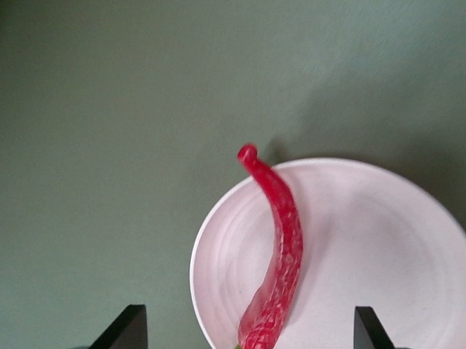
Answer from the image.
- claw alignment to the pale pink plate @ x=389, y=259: Right: 3.5 inches, up: 0.1 inches.
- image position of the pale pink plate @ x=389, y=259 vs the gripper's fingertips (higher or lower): Higher.
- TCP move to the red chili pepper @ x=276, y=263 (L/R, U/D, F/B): Right: 0.5 inches, up: 0.1 inches, forward: 2.7 inches.
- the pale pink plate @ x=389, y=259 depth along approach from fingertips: 3.1 inches.
